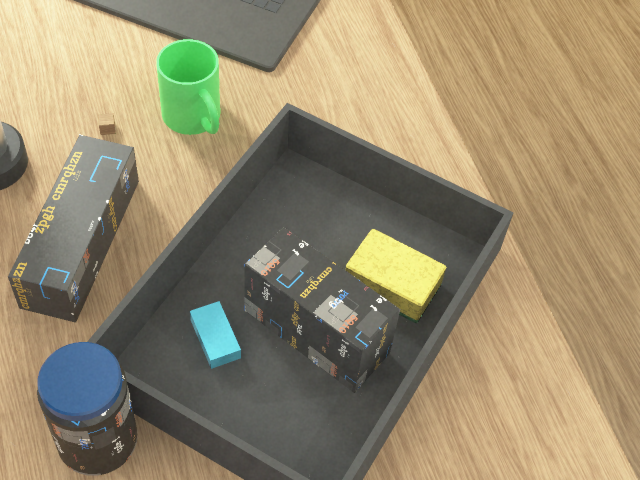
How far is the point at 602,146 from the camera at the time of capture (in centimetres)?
248.5

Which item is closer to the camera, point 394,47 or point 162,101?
point 162,101

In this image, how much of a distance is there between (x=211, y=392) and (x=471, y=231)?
0.361 meters

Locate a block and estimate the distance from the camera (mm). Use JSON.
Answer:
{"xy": [215, 334], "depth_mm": 1113}

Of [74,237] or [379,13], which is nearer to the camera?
[74,237]

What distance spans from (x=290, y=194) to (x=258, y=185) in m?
0.041

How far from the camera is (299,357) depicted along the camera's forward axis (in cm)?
112.5

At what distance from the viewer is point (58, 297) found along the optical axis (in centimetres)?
109.8

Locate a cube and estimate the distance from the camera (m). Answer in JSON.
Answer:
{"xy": [106, 124], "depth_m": 1.275}

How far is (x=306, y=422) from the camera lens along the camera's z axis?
42.62 inches

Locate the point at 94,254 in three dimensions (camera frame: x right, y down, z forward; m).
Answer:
(-0.250, 0.016, 1.144)

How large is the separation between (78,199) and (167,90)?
0.185m

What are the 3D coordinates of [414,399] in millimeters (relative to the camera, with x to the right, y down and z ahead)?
(101, 171, 1108)

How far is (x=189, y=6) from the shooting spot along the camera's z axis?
1.410m

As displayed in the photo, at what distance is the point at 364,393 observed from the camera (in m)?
1.105

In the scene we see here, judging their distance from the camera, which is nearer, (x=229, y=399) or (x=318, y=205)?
(x=229, y=399)

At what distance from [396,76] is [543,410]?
1.642 feet

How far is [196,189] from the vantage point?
1250 mm

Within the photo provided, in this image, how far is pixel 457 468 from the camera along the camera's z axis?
1066 millimetres
